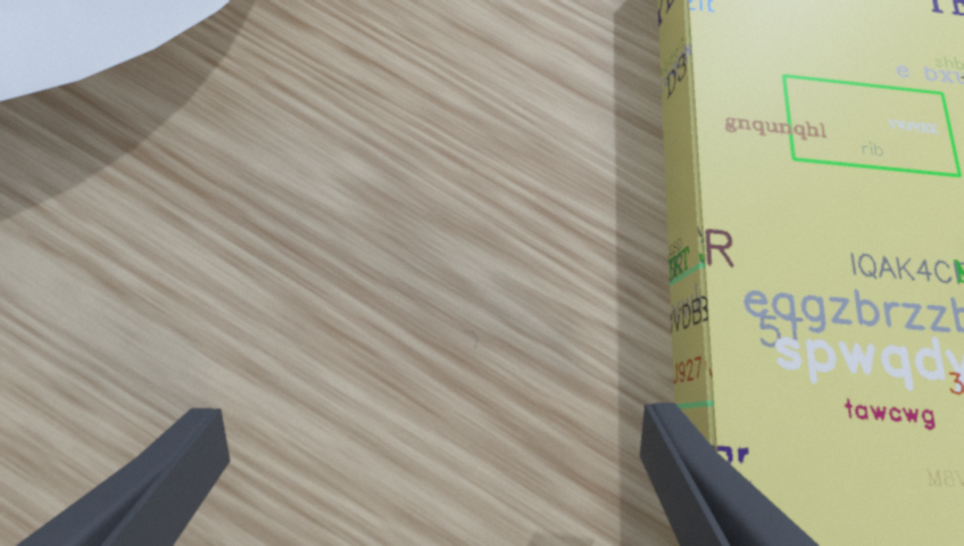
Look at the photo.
Prompt: Quick one: lateral offset from the jaws to the book at pixel x=822, y=255?
a) right: 9.5 cm
b) left: 9.5 cm
Response: a)

Prompt: Homework: in the wrist camera image, how far above or below the gripper axis is the book at pixel x=822, y=255?
a) down: 3.2 cm
b) up: 3.2 cm
Response: b)

Prompt: Under 5 cm from my fingertips to the spot at pixel x=805, y=163?
a) No
b) Yes
Response: a)

